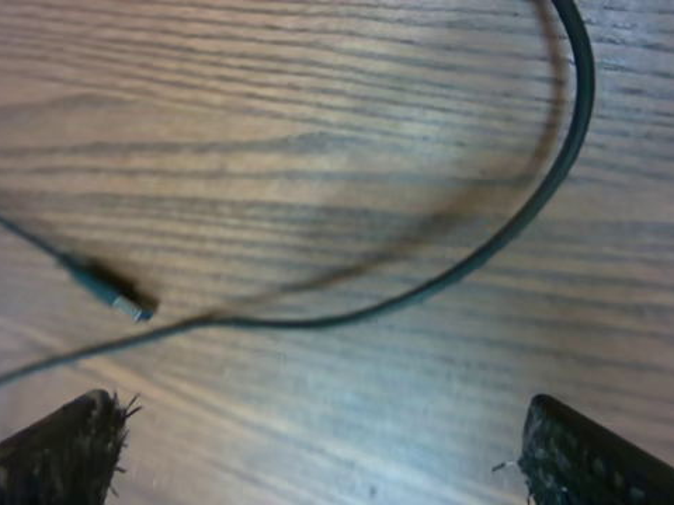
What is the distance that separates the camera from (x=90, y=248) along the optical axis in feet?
0.665

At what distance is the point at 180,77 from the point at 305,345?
11.3 centimetres

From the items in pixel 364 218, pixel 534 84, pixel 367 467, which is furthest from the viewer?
pixel 367 467

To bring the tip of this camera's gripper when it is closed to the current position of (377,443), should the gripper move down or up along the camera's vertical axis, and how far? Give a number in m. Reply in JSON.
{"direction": "down", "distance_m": 0.044}

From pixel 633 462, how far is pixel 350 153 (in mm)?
118

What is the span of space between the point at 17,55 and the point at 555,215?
0.218 meters

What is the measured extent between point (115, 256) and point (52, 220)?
36 millimetres

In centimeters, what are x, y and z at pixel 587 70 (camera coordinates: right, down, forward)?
(7.2, -5.2, 13.0)

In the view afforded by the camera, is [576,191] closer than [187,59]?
Yes

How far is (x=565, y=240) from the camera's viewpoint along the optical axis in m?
0.145

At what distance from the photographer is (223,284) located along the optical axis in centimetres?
18.6

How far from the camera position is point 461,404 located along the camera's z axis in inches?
6.72

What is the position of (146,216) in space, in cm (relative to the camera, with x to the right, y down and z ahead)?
(-8.0, -1.5, 18.9)

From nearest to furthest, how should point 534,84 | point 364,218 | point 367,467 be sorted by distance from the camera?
point 534,84
point 364,218
point 367,467

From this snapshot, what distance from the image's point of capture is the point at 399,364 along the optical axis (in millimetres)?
173

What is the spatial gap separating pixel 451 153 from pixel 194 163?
0.096 m

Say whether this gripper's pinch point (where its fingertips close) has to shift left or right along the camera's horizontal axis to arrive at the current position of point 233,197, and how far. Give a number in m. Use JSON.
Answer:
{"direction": "left", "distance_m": 0.038}

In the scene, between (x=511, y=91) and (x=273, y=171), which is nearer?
(x=511, y=91)

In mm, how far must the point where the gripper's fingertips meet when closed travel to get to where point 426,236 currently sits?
81

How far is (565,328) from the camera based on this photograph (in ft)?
0.499

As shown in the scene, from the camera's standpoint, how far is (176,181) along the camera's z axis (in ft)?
0.590

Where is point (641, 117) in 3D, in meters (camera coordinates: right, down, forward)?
(0.087, -0.039, 0.130)

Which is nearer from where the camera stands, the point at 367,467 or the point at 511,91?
the point at 511,91

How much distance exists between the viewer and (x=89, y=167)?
19.1 centimetres

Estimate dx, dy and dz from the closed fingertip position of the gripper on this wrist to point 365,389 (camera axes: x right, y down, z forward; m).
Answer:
(0.013, 0.020, 0.086)

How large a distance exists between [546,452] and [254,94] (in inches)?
5.44

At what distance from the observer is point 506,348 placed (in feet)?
0.524
